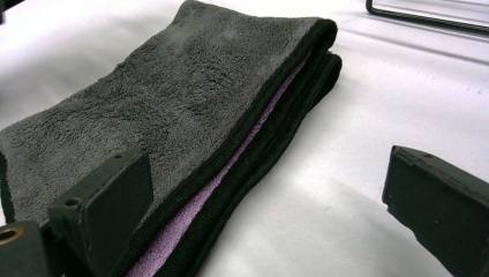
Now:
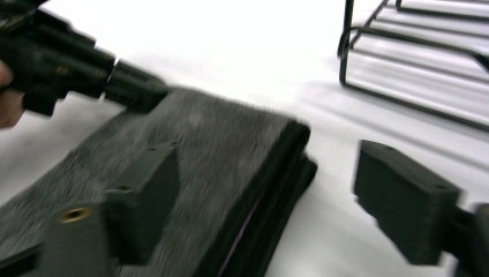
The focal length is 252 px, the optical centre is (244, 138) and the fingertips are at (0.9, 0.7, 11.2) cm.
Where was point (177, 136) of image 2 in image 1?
[212, 48]
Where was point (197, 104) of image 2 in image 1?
[232, 21]
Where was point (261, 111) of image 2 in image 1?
[292, 18]
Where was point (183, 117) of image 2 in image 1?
[219, 32]
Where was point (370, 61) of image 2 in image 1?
out of view
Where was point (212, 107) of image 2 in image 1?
[246, 23]
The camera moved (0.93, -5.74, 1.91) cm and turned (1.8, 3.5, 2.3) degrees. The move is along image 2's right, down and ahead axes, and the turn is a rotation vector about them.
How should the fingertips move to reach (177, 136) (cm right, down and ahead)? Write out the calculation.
In image 1: (212, 48)
Lens distortion: small
Corrected for the turn = (212, 48) rotated by (-1.8, -3.5, -2.3) degrees = (193, 58)
Disparity in y = 58 − 136 = -78 px
Pixels from centre = 58 − 138 = -80 px
Depth = (focal length × move down − pixels from centre × move ahead) ÷ disparity = (252 × (-5.74) − (-80) × 1.91) ÷ (-78) = (-1446.48 − (-152.8)) ÷ (-78) = -1293.68 ÷ (-78) = 16.6 cm
Right of the camera = (x − centre x) × depth ÷ focal length = (177 − 244) × 16.6 ÷ 252 = -4.4 cm
Down from the camera = (y − centre y) × depth ÷ focal length = (136 − 138) × 16.6 ÷ 252 = -0.1 cm
Offset = (right, down, depth) − fingertips = (-4.4, -0.1, 16.6) − (0.9, 0.7, 11.2) = (-5.3, -0.8, 5.4) cm
Would closing now pinch that exact spot? no
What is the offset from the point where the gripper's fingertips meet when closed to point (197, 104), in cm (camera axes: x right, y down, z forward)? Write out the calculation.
In image 1: (232, 21)
Lens distortion: small
Corrected for the turn = (232, 21) rotated by (-1.8, -3.5, -2.3) degrees = (212, 31)
Disparity in y = 31 − 104 = -73 px
Pixels from centre = 31 − 138 = -107 px
Depth = (focal length × move down − pixels from centre × move ahead) ÷ disparity = (252 × (-5.74) − (-107) × 1.91) ÷ (-73) = (-1446.48 − (-204.37)) ÷ (-73) = -1242.11 ÷ (-73) = 17.0 cm
Right of the camera = (x − centre x) × depth ÷ focal length = (197 − 244) × 17.0 ÷ 252 = -3.2 cm
Down from the camera = (y − centre y) × depth ÷ focal length = (104 − 138) × 17.0 ÷ 252 = -2.3 cm
Offset = (right, down, depth) − fingertips = (-3.2, -2.3, 17.0) − (0.9, 0.7, 11.2) = (-4.1, -3.0, 5.8) cm
Would closing now pinch that exact spot? no
